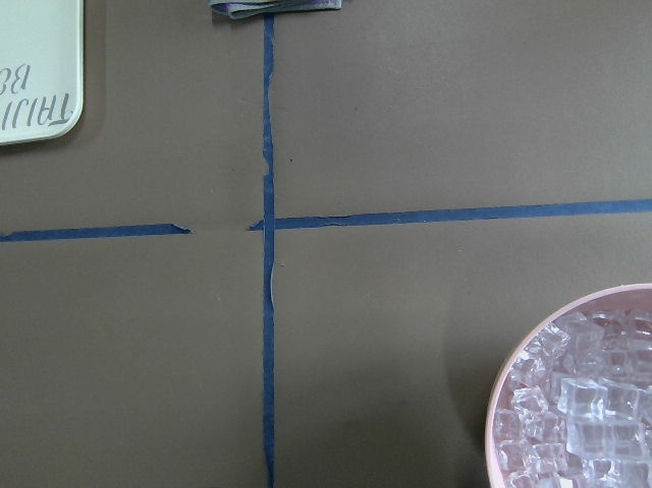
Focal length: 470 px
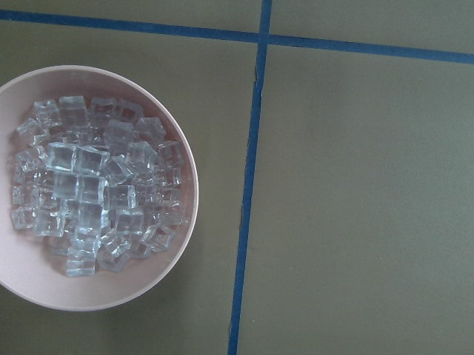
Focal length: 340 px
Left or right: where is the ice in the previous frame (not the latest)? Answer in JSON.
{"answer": "right"}
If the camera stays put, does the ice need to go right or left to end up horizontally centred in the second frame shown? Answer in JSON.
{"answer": "right"}
